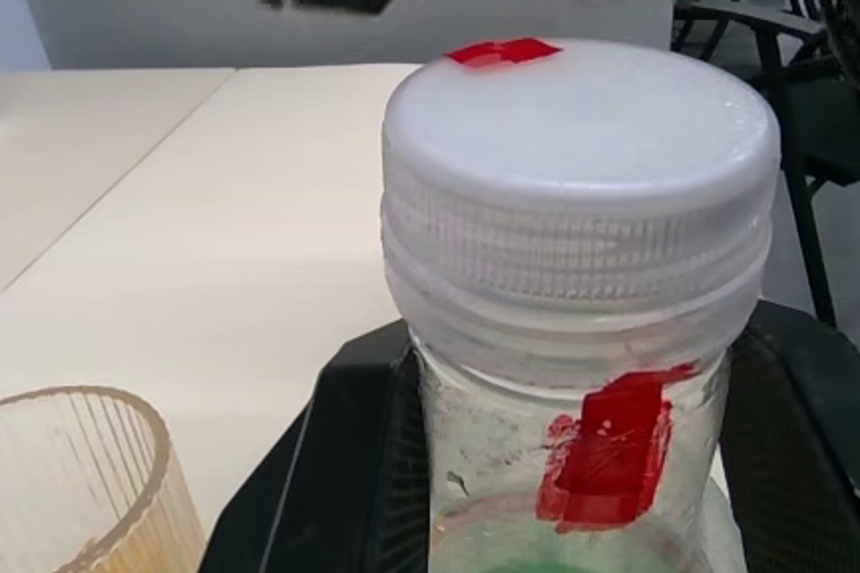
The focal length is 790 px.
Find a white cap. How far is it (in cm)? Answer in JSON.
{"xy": [580, 190], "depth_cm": 5.8}
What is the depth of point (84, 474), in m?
0.214
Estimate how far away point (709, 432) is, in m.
0.076
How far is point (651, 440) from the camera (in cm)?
7.1
